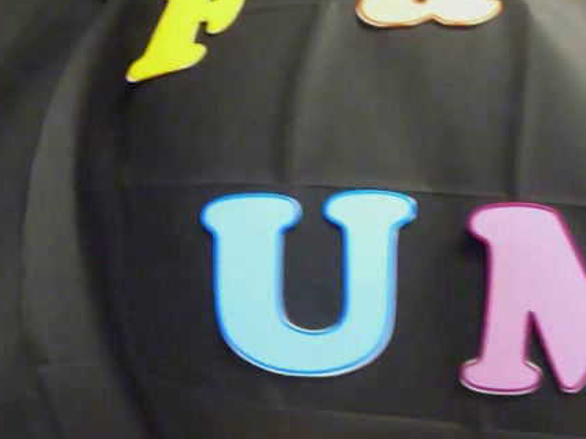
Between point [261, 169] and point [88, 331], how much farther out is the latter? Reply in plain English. I'd say 11.5cm.
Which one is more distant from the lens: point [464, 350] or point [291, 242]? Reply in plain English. The farther one is point [291, 242].
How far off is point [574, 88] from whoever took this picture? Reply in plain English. It's roughly 55.3cm from the lens.
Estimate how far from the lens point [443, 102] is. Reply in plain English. It's about 62.7cm away.
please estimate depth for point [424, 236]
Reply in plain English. Estimated at 61.0cm.
